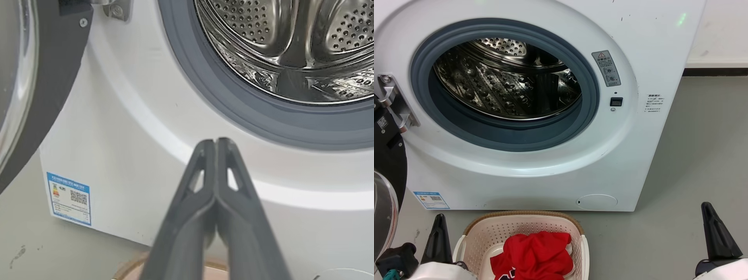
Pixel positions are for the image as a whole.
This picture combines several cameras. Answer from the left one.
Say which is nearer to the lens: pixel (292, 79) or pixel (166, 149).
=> pixel (166, 149)
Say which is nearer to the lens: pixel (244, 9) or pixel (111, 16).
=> pixel (111, 16)
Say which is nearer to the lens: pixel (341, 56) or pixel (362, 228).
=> pixel (362, 228)
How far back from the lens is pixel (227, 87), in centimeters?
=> 36.8
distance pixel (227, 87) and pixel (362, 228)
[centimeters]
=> 25.6
